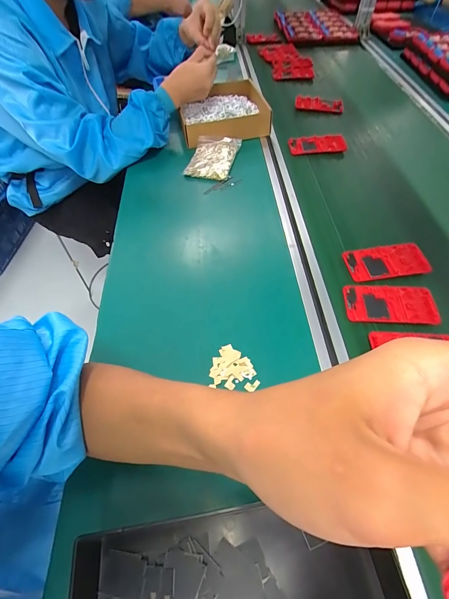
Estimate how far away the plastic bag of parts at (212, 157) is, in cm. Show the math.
Edge pixels: (183, 174), (241, 140)
Real size ≈ 14.5 cm
Size in the image = √((241 − 183)² + (174 − 140)²) = 67 px
Focal length ≈ 310 px
Depth = focal length × real size ÷ size in the image = 310 × 14.5 ÷ 67 = 67.1 cm
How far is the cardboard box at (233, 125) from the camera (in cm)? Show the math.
Edge pixels: (180, 120), (270, 106)
Real size ≈ 21.8 cm
Size in the image = √((270 − 180)² + (120 − 106)²) = 91 px
Depth = focal length × real size ÷ size in the image = 310 × 21.8 ÷ 91 = 74.3 cm
